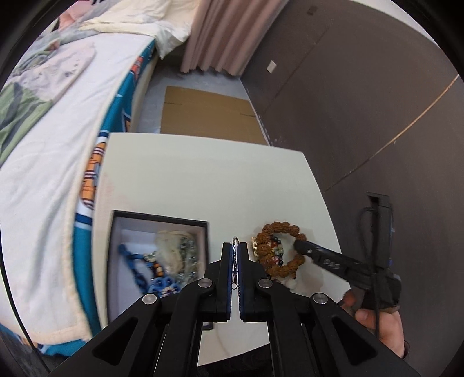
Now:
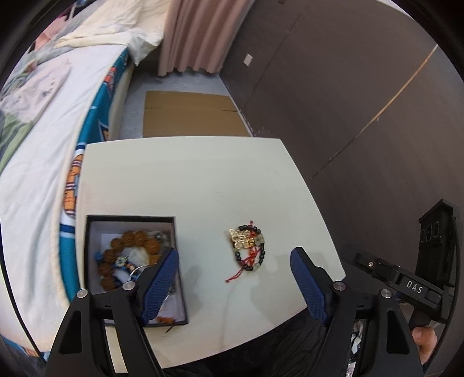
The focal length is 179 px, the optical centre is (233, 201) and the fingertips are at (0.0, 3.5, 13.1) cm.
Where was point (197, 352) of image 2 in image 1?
[210, 356]
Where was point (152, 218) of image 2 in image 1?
[183, 220]
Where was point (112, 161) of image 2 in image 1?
[137, 154]
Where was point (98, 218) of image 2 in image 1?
[124, 214]
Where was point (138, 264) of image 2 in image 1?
[165, 265]
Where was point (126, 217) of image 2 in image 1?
[155, 217]
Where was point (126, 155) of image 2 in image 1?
[152, 149]
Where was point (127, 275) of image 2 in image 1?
[152, 275]
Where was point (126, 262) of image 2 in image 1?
[154, 263]
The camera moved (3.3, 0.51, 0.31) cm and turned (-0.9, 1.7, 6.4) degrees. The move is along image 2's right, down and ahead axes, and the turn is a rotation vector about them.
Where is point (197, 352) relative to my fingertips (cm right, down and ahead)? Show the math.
Match in image 1: (210, 356)
Lens distortion: too large to triangulate
Estimated depth: about 16.2 cm
Right of the camera: about -4.5 cm
Down from the camera: about 19.0 cm
Offset = (right, down, depth) - fingertips = (-4.5, 19.0, 16.2) - (0.0, 3.5, 13.1) = (-4.5, 15.5, 3.1) cm
Between the fingers? no
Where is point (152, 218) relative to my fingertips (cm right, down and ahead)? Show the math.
Match in image 1: (183, 220)
Lens distortion: too large to triangulate
Estimated depth: about 17.7 cm
Right of the camera: about -8.7 cm
Down from the camera: about 1.8 cm
Offset = (right, down, depth) - fingertips = (-8.7, 1.8, 17.7) - (0.0, 3.5, 13.1) = (-8.7, -1.7, 4.6) cm
Between the fingers? no
